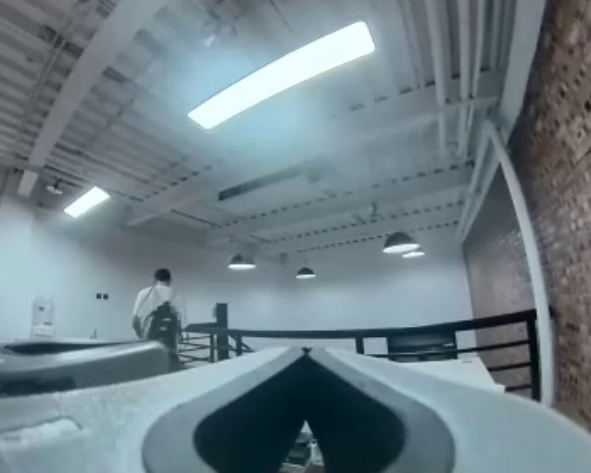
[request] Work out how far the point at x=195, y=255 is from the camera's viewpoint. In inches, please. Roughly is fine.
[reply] About 219 inches.
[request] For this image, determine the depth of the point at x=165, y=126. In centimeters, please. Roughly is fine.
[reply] About 238 centimeters.
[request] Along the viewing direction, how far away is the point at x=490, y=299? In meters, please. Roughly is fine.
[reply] About 3.58 meters.
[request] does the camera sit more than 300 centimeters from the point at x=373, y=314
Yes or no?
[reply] Yes.
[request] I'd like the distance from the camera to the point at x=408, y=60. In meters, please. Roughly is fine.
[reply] About 1.71 meters.
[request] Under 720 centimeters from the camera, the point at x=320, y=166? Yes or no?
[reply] Yes.
